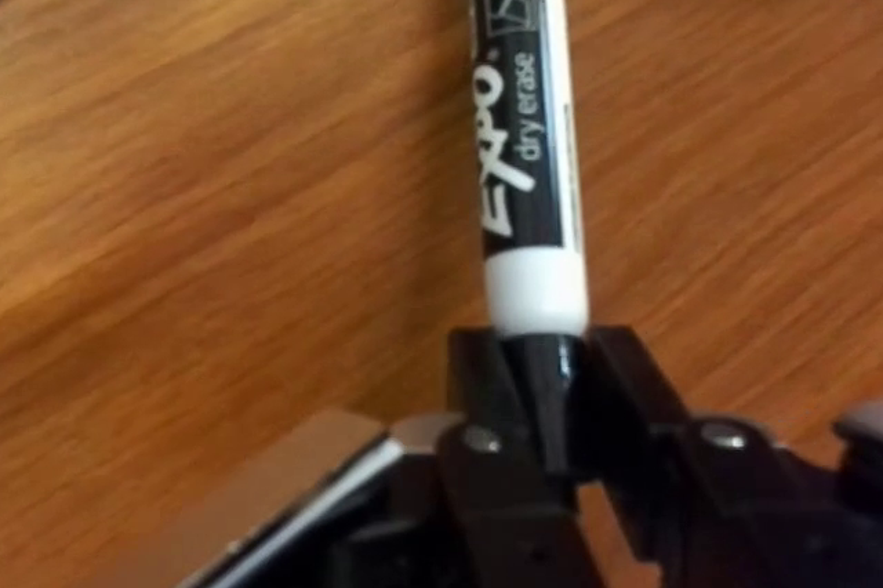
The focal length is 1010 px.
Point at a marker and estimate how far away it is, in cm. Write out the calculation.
Pixel: (530, 211)
Edges: (479, 165), (574, 158)
Size in the image = sqrt((574 - 479)**2 + (165 - 158)**2) = 95 px
True size ~ 1.6 cm
Distance = focal length * true size / size in the image = 1010 * 1.6 / 95 = 17.0 cm
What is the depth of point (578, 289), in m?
0.165
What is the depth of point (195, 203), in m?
0.195
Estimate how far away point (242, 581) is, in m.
0.101
